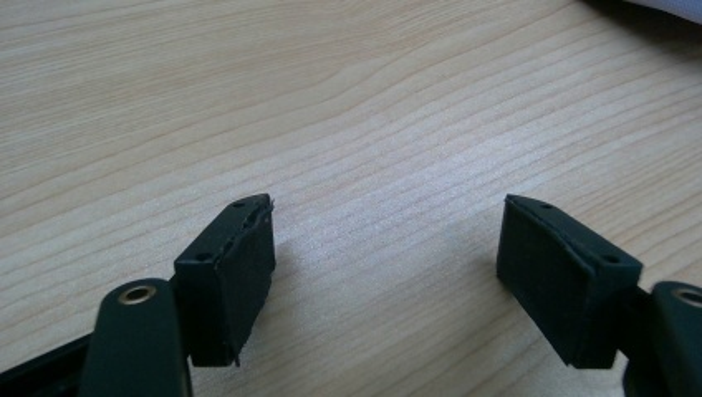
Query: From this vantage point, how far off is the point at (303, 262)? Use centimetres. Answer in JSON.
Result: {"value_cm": 10.9}
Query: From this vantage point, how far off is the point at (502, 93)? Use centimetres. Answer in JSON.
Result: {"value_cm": 14.3}
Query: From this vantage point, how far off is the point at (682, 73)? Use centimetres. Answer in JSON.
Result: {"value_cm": 14.8}
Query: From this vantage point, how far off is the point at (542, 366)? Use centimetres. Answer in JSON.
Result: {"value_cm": 9.3}
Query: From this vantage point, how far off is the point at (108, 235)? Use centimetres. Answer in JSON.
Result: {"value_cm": 11.3}
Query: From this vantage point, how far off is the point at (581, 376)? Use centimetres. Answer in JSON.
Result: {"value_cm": 9.2}
